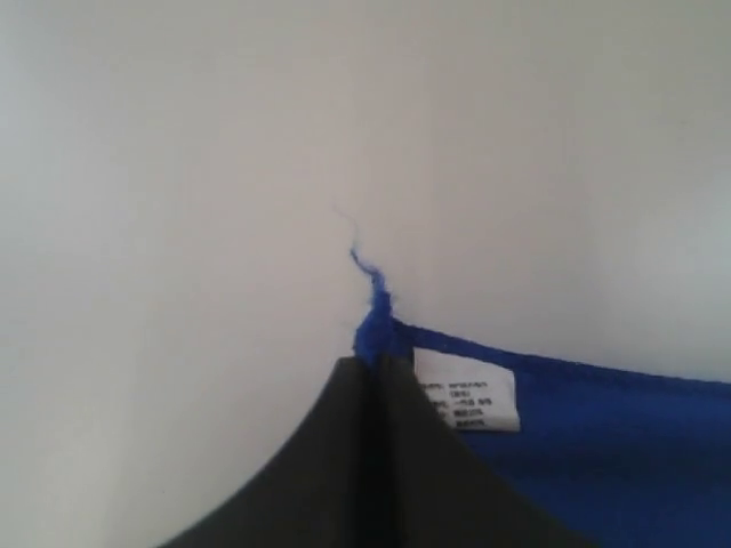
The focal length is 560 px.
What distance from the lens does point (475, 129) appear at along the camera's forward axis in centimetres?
20.3

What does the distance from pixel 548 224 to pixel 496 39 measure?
0.262 ft

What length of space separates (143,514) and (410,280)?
97 millimetres

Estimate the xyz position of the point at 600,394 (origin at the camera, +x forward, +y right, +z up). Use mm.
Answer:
(169, 70, -43)

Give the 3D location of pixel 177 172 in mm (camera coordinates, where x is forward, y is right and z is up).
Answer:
(180, -59, 24)

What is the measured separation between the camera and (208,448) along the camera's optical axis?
5.93 inches

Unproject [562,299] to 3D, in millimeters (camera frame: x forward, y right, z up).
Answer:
(182, 64, -16)

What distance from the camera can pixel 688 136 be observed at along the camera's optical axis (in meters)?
0.21

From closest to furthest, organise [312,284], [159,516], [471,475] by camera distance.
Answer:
1. [471,475]
2. [159,516]
3. [312,284]

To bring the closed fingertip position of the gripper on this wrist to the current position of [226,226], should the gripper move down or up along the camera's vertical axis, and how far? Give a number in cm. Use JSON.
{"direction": "up", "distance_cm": 3.9}

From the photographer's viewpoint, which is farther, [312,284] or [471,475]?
[312,284]

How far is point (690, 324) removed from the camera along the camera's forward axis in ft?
0.60

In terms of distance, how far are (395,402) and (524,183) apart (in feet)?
0.41

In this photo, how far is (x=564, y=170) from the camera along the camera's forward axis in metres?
0.20

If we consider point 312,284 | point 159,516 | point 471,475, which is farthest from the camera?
point 312,284

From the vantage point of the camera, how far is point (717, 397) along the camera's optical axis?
0.562 ft

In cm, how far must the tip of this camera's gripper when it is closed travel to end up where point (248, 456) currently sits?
5.1

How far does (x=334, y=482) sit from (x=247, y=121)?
0.470 feet

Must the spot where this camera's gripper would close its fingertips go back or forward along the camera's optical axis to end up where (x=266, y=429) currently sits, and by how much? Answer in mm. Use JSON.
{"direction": "forward", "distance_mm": 35}

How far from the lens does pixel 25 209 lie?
16.8 cm

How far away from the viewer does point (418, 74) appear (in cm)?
20.9

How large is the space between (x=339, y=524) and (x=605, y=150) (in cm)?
18.3

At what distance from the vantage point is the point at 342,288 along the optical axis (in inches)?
6.81

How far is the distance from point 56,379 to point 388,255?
0.10 m

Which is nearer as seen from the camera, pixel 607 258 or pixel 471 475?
pixel 471 475

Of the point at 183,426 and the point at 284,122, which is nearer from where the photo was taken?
the point at 183,426

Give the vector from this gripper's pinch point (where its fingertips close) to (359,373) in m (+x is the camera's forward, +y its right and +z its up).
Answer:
(-0.015, -0.002, 0.008)
